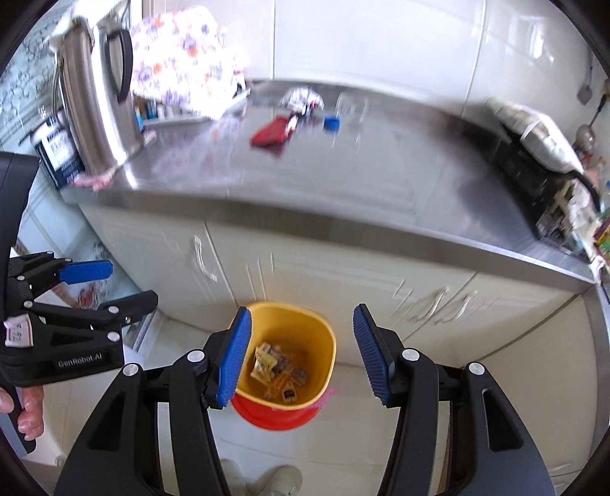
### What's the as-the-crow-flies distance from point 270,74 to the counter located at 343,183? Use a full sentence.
The real-world distance between point 270,74 and the counter located at 343,183 is approximately 54.5 cm.

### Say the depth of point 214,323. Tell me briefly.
Point 214,323 appears at a camera distance of 76.9 cm.

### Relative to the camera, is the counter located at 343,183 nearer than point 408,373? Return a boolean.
False

